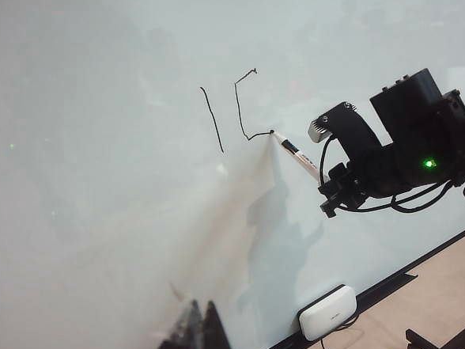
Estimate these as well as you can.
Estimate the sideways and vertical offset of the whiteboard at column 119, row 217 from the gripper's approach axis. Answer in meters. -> left by 0.156 meters and down by 0.220 meters
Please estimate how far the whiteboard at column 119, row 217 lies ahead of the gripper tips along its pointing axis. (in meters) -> approx. 0.340 meters
